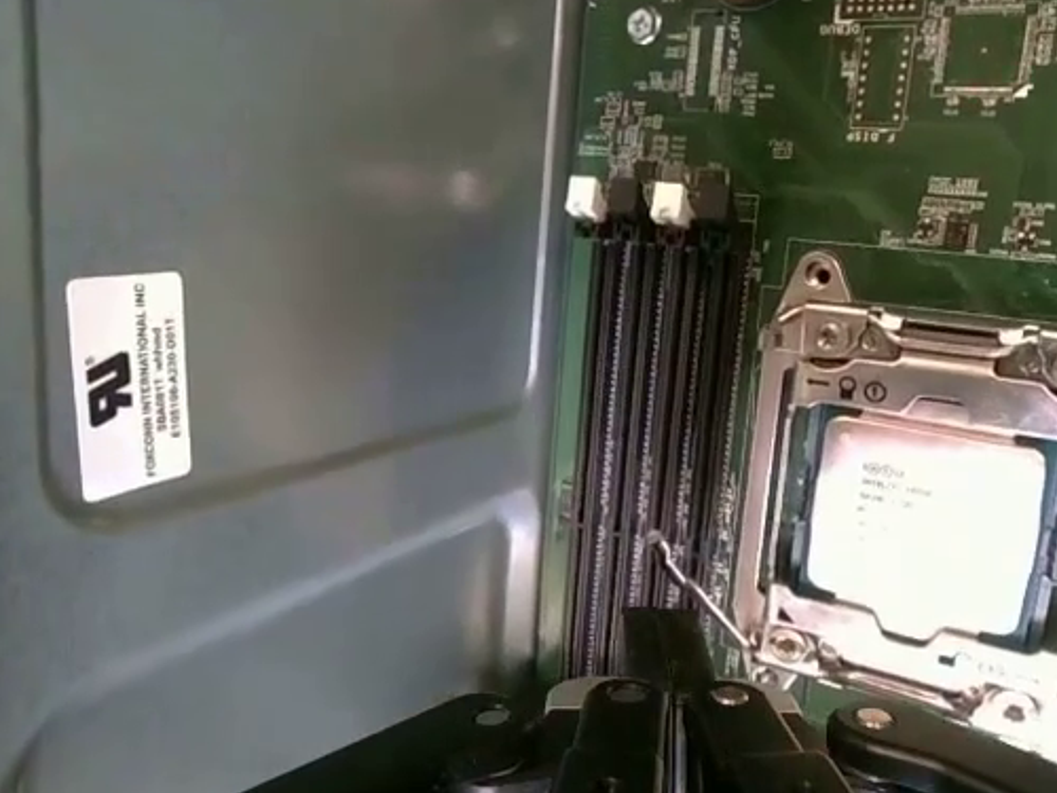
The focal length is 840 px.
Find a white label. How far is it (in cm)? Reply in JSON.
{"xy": [127, 349], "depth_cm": 11.2}
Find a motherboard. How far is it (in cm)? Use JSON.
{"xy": [861, 68], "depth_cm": 16.9}
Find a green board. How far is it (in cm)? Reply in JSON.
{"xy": [998, 142], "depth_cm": 15.9}
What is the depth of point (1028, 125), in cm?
15.6
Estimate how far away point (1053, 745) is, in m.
0.166
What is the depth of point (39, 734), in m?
0.111
